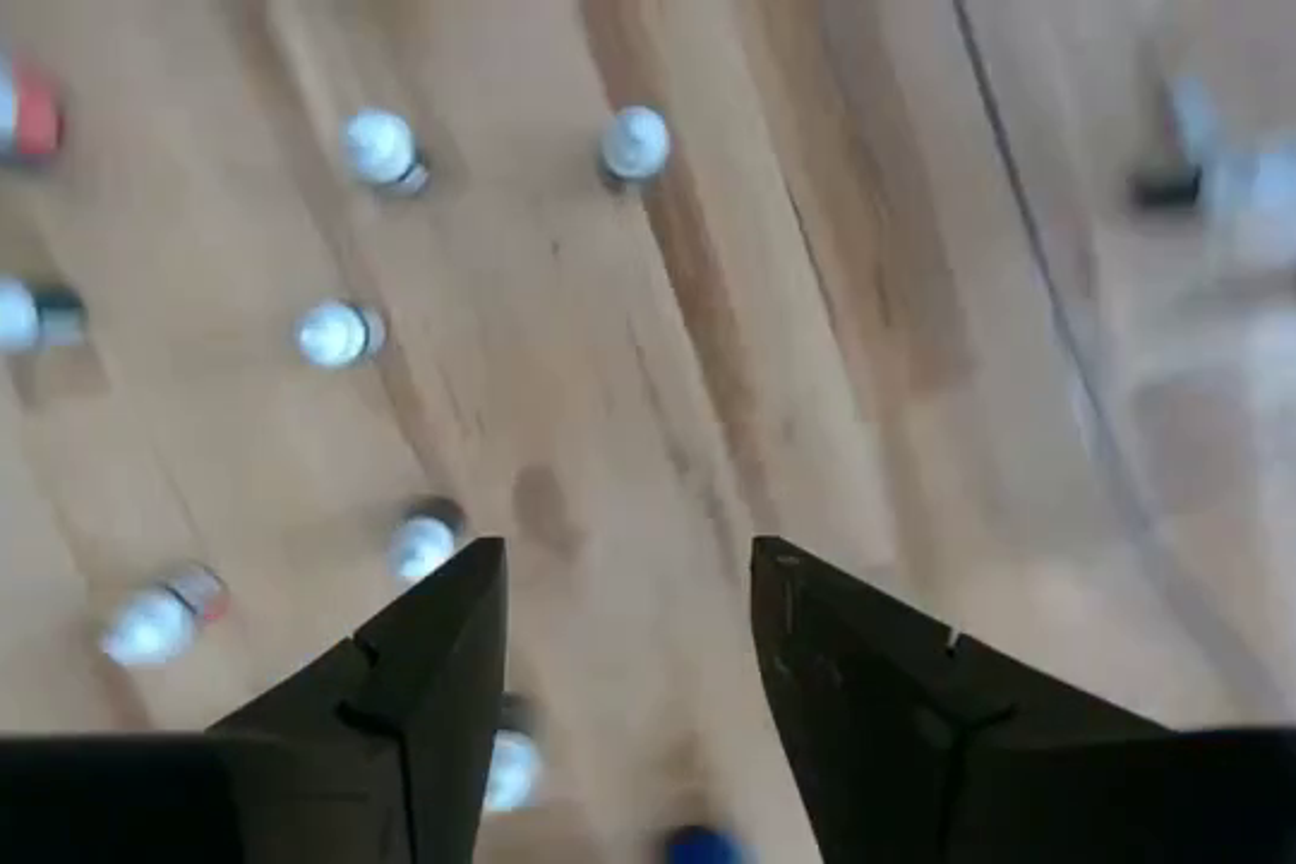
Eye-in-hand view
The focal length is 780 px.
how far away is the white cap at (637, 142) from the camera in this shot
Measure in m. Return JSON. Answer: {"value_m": 0.202}
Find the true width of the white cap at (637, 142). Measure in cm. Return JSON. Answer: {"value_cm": 1.7}
